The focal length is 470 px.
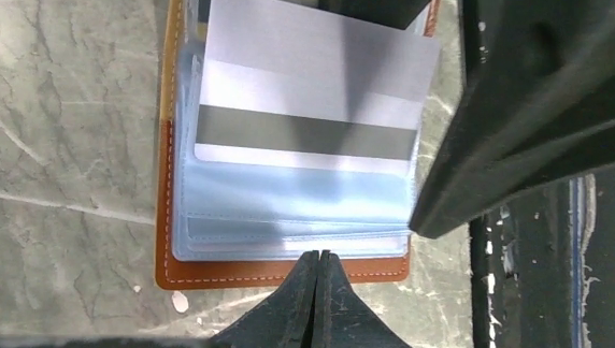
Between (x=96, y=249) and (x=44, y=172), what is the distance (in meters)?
0.03

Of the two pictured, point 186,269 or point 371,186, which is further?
point 371,186

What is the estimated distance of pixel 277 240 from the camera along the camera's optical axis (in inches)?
6.60

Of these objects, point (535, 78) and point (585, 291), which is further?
point (585, 291)

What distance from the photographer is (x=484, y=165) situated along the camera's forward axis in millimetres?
108

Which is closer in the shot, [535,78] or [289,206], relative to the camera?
[535,78]

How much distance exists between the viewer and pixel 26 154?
14.9cm

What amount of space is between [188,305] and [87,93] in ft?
0.26

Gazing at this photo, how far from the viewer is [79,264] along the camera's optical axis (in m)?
0.15

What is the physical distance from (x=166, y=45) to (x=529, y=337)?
22.3 cm

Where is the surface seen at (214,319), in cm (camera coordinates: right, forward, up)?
(-3.4, 17.2, -5.4)

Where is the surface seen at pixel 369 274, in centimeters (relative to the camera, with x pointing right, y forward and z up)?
(2.5, 18.6, -4.1)

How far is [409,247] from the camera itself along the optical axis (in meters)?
0.20

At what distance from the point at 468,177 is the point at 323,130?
6.9cm

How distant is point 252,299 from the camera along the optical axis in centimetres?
17.7

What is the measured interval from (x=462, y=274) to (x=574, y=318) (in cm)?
8.7

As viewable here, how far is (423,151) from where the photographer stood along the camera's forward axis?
20.5cm

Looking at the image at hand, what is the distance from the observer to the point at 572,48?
6.9 centimetres

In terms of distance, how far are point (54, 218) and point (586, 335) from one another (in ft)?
0.87

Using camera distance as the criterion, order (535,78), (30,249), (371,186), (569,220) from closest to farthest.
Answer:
(535,78), (30,249), (371,186), (569,220)

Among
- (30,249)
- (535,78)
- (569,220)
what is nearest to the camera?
(535,78)

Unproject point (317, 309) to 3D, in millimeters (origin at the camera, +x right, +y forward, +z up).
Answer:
(2, 94, -28)

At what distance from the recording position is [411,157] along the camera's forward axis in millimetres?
185
